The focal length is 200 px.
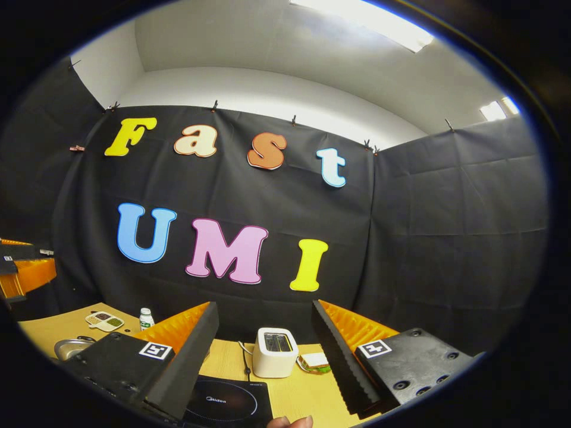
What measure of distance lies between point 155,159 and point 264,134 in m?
0.658

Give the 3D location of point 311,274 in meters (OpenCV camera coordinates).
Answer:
(0.145, 0.357, 0.951)

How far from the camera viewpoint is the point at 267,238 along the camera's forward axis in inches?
36.94

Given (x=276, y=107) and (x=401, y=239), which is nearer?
(x=401, y=239)

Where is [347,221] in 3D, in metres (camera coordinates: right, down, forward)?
(0.361, 0.047, 1.063)

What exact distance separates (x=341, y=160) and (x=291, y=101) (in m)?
0.853

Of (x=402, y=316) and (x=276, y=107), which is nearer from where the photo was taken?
(x=402, y=316)

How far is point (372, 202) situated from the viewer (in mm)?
1140

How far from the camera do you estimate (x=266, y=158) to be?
1.024 m

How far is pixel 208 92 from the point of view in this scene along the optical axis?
1.064 meters

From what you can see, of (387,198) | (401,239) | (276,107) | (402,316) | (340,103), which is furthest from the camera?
(340,103)

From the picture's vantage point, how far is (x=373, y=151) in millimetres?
1261

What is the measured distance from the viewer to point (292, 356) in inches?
16.65

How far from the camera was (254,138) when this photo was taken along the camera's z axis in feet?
3.393

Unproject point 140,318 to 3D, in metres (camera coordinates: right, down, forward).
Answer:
(-0.512, 0.436, 0.440)

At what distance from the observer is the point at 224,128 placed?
100.5cm

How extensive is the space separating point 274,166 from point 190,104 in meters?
0.816

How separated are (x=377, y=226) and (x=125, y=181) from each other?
1.462 meters

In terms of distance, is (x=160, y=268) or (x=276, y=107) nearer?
(x=160, y=268)

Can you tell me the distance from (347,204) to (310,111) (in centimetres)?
108.8

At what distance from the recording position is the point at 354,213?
42.98 inches

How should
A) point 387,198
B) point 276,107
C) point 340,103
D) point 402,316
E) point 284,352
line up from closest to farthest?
point 284,352 → point 402,316 → point 387,198 → point 276,107 → point 340,103

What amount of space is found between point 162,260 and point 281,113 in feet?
4.698
